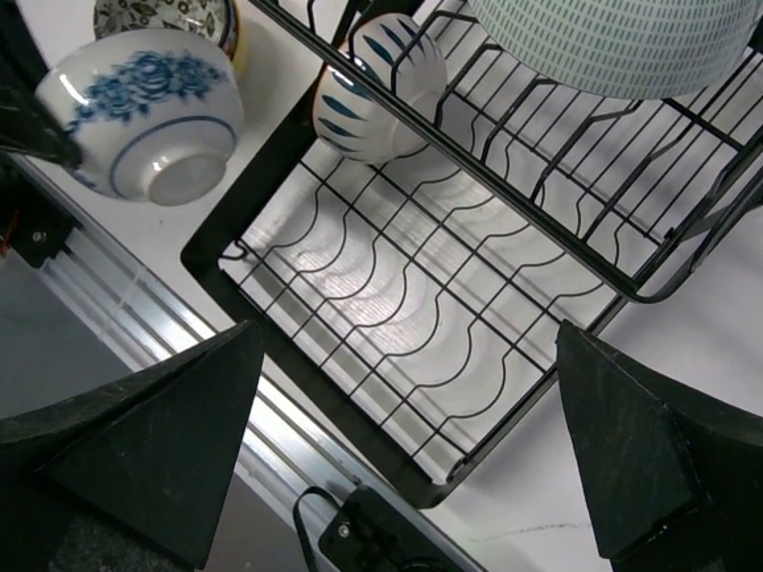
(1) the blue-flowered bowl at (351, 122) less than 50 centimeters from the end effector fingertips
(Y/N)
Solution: Y.
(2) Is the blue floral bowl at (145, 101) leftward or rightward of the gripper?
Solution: Left.
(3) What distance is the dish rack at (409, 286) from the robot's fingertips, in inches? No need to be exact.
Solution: Roughly 11 inches.
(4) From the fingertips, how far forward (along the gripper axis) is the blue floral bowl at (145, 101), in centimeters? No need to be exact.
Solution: Roughly 16 centimeters.
